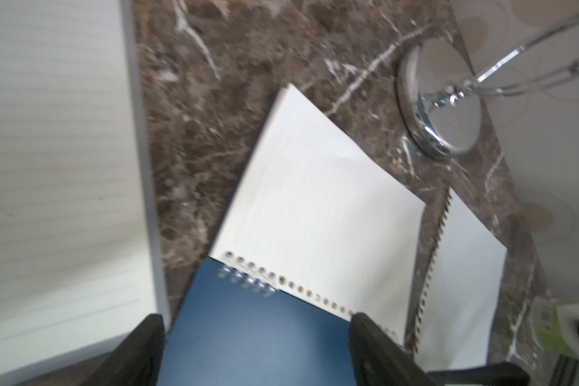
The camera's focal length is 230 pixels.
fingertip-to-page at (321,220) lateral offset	Right: 6 cm
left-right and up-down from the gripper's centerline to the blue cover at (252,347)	Left: 0 cm, then down: 9 cm
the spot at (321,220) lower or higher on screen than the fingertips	Higher
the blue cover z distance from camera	17 cm
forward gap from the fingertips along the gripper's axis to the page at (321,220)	12 cm
